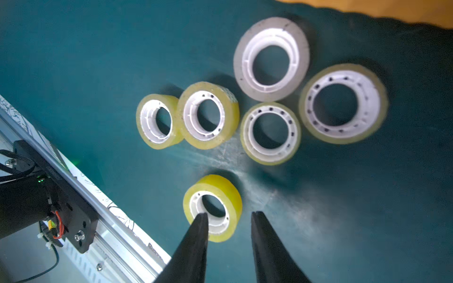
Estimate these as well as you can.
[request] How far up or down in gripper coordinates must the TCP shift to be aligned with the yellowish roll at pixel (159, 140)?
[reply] up: 2.2 cm
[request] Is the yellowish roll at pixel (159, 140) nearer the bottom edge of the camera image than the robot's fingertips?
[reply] no
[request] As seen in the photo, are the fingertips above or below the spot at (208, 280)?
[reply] above
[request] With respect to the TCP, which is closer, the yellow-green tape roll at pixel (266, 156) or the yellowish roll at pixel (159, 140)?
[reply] yellow-green tape roll
